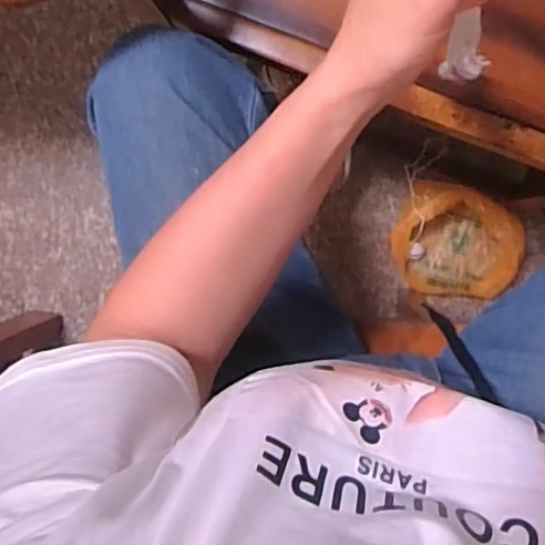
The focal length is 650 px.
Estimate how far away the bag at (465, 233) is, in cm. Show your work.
Endpoints: (389, 239), (526, 239)
Actual span ≈ 21.4 cm
Span in the image = 526 − 389 = 137 px
Depth = focal length × actual span ÷ span in the image = 650 × 21.4 ÷ 137 = 101.5 cm
